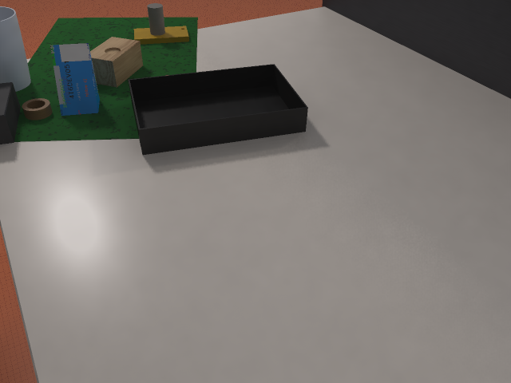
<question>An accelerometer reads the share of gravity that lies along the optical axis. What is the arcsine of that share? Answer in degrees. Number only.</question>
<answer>39</answer>
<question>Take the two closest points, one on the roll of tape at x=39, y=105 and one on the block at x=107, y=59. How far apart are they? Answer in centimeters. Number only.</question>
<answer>11.9</answer>
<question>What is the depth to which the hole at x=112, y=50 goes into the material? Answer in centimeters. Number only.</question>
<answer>0.5</answer>
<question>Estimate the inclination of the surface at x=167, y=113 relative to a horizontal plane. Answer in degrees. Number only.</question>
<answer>0</answer>
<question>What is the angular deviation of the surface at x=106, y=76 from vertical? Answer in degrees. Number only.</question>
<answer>0</answer>
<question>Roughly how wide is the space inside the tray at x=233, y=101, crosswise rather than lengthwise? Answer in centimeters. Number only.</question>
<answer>18.0</answer>
